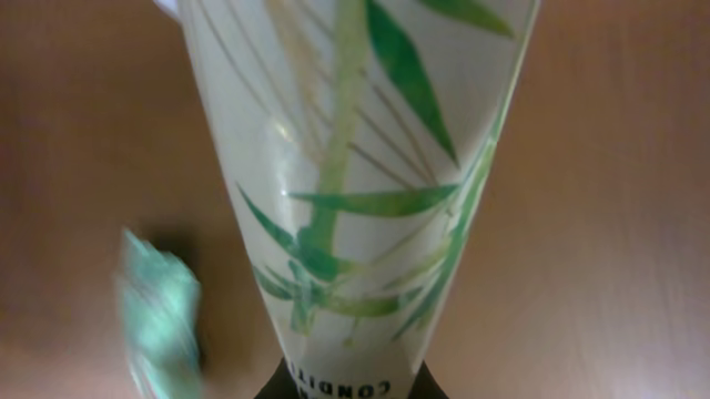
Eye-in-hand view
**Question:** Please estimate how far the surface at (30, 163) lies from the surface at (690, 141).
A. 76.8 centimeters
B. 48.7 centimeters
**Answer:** B

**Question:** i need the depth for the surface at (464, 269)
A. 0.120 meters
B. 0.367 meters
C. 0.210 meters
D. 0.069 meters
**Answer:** C

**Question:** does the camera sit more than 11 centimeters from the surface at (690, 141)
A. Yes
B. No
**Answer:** A

